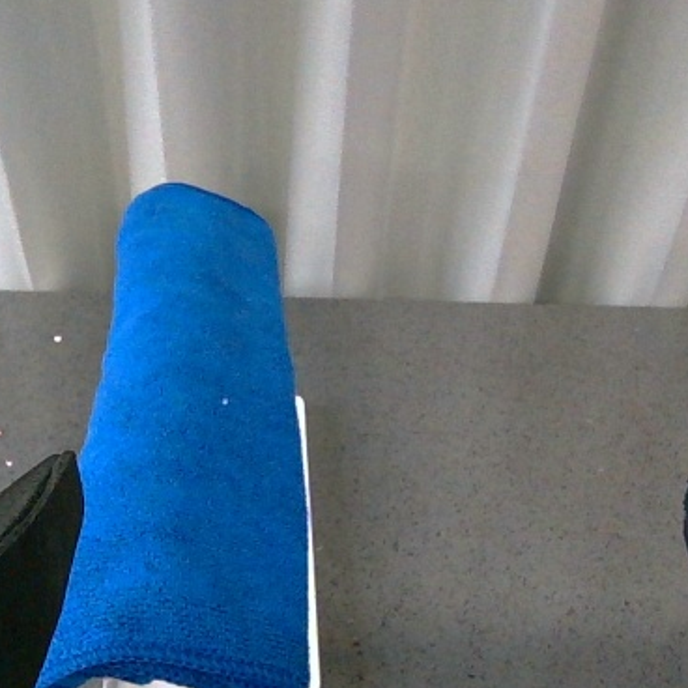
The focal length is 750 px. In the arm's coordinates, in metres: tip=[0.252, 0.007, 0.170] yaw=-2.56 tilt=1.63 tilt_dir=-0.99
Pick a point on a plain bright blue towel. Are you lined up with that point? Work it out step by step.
Plain bright blue towel: pixel (189, 569)
Where the gripper would land if lowered straight down: below the image
Gap right in the image ≈ -0.049 m
Gap up in the image ≈ 0.126 m
Image right, in the arm's axes = (cos(yaw), sin(yaw)) = (cos(-2.56), sin(-2.56)) = (-0.836, -0.549)
Image up, in the arm's axes = (-sin(yaw), cos(yaw)) = (0.549, -0.836)
Move = gap right * image right + gap up * image up = -0.049 * (-0.836, -0.549) + 0.126 * (0.549, -0.836) = (0.110, -0.078) m
New position = tip + move = (0.252, 0.007) + (0.110, -0.078) = (0.362, -0.071) m
Distance to move = sqrt(0.110^2 + (-0.078)^2) = 0.135 m
Lined up (within 0.02 m)? 0.135 >= 0.02, so no
